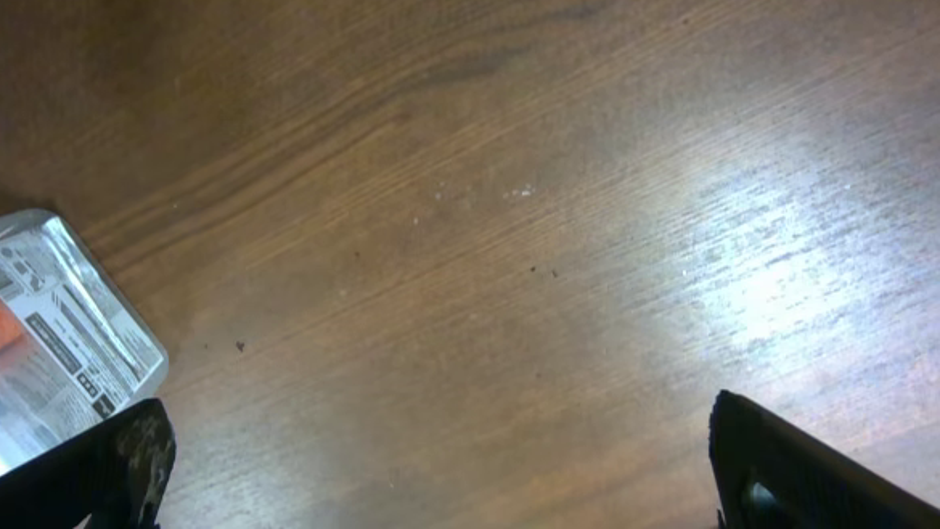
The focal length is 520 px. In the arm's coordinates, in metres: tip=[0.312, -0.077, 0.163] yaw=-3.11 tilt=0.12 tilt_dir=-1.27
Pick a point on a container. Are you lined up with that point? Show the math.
Container: at (37, 352)
Spot straight below the gripper: (434, 200)
Gap right in the image ≈ -0.164 m
Gap up in the image ≈ -0.050 m
Image right, in the arm's axes = (cos(yaw), sin(yaw)) = (cos(-3.11), sin(-3.11)) = (-1.000, -0.032)
Image up, in the arm's axes = (-sin(yaw), cos(yaw)) = (0.032, -1.000)
Move = gap right · image right + gap up · image up = -0.164 · (-1.000, -0.032) + (-0.050) · (0.032, -1.000) = (0.162, 0.055) m
Target = tip + move = (0.312, -0.077) + (0.162, 0.055) = (0.474, -0.022) m
Distance to move = √(0.162² + 0.055²) = 0.171 m
Lined up (within 0.02 m)? 0.171 ≥ 0.02, so no
